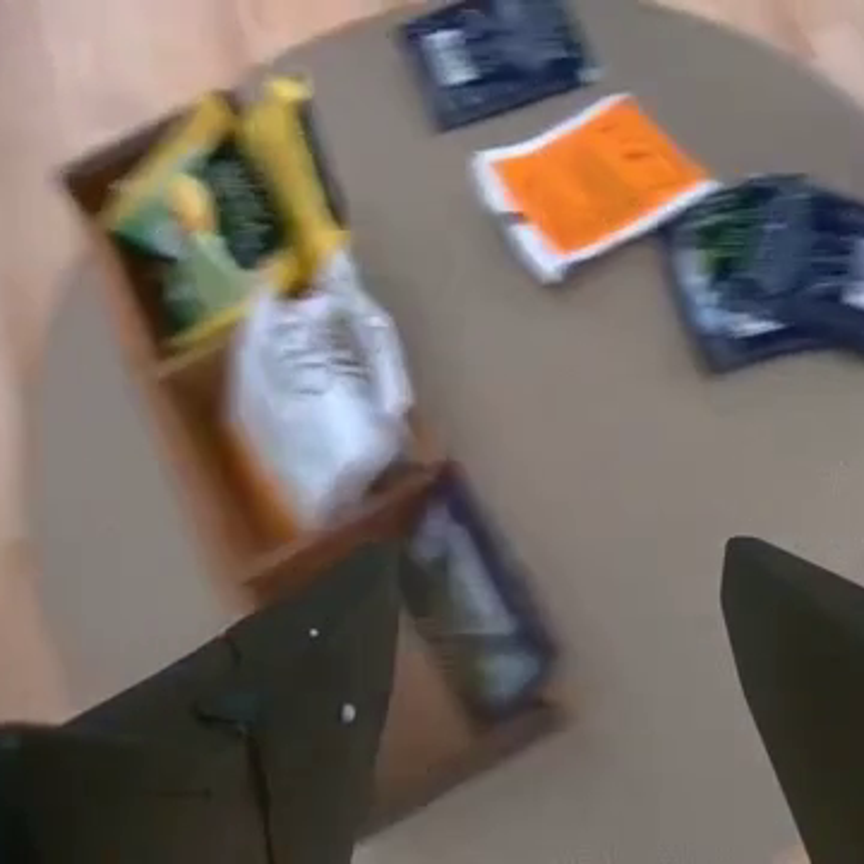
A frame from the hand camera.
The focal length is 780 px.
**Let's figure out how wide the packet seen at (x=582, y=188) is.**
7.9 centimeters

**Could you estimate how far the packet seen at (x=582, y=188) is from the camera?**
31.5 centimeters

